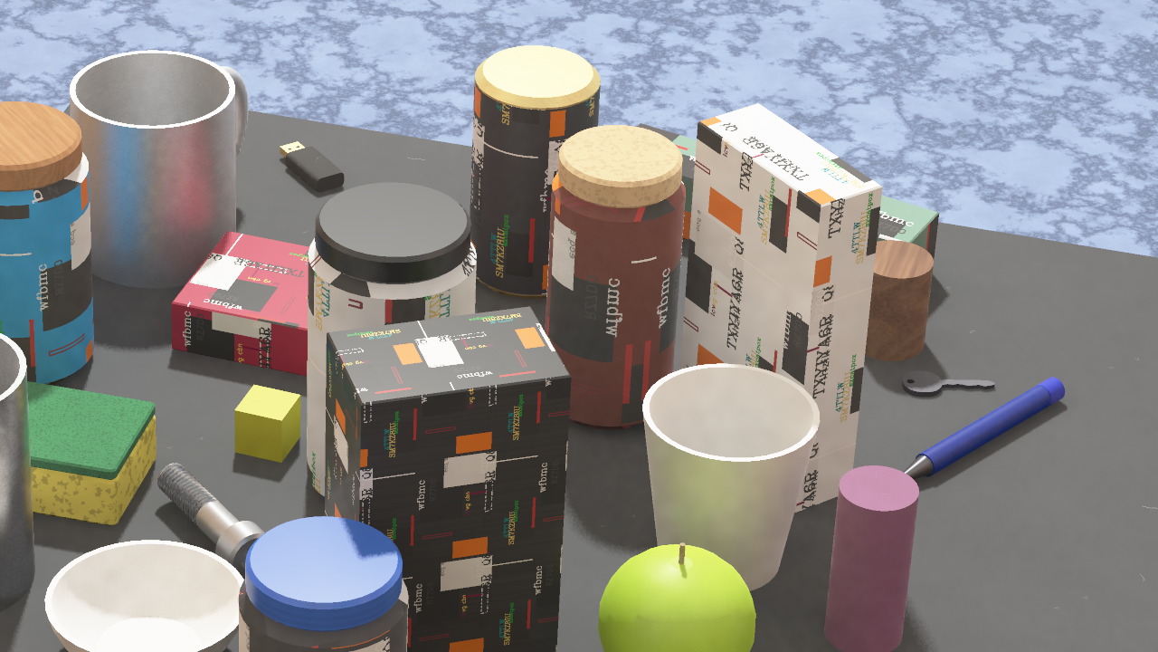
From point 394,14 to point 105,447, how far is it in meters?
2.544

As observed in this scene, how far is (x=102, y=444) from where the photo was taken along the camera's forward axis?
1718 mm

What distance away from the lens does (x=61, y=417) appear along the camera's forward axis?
1736mm

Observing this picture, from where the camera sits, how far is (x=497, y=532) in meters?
1.592

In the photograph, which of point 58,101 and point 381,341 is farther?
point 58,101

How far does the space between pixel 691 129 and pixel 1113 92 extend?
0.509 m

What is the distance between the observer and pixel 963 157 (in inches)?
157.17

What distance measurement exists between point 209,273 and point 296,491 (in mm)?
166

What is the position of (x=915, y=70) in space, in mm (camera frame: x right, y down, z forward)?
(391, -298, 4164)

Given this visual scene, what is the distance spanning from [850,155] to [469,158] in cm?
198.0

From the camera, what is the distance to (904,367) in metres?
1.873

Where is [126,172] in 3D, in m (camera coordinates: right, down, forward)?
(-0.237, -0.080, 1.869)

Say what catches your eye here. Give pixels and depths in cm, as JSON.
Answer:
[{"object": "can", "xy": [523, 158], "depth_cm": 186.5}, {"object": "plug", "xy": [312, 167], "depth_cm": 200.4}]

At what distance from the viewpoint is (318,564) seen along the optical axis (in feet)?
4.982

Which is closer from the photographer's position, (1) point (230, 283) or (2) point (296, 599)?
(2) point (296, 599)

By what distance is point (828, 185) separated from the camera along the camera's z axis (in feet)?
5.503

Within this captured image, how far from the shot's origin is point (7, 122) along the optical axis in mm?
1781

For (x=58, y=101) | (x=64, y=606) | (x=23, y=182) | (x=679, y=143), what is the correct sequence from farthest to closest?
(x=58, y=101)
(x=679, y=143)
(x=23, y=182)
(x=64, y=606)
